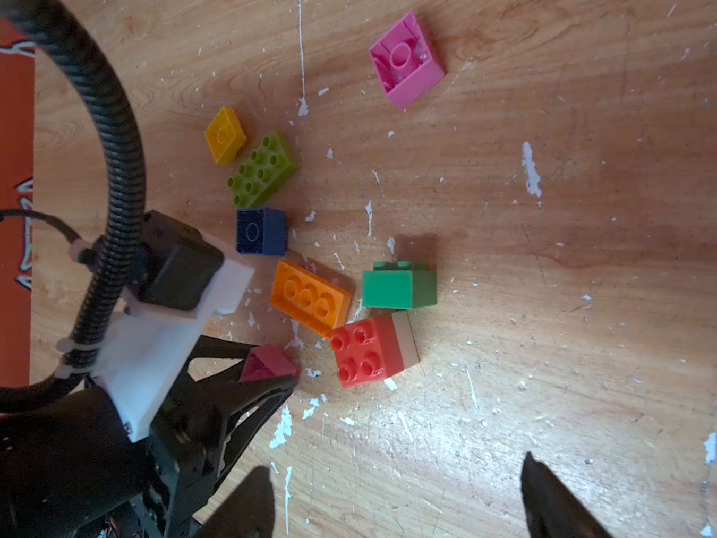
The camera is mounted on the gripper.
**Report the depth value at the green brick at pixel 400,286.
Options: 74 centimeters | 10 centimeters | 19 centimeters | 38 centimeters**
19 centimeters

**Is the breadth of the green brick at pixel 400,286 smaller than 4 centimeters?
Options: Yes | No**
Yes

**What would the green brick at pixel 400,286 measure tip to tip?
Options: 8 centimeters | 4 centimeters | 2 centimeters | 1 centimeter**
4 centimeters

